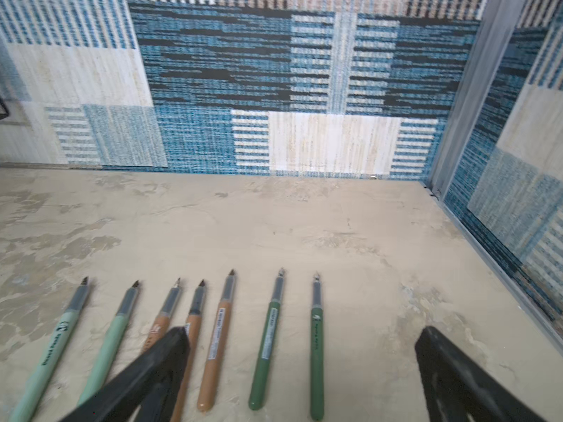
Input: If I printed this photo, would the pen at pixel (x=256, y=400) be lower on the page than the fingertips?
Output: Yes.
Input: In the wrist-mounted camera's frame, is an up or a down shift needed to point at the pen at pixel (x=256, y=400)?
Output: In the camera picture, the jaws need to travel toward the pen at pixel (x=256, y=400) by going down.
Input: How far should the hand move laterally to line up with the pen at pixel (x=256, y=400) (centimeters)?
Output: The left/right displacement of the pen at pixel (x=256, y=400) relative to the tool tip is 3cm left.
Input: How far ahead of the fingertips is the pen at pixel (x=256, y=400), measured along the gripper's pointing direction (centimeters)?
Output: The axial distance from the jaws to the pen at pixel (x=256, y=400) is 3cm.
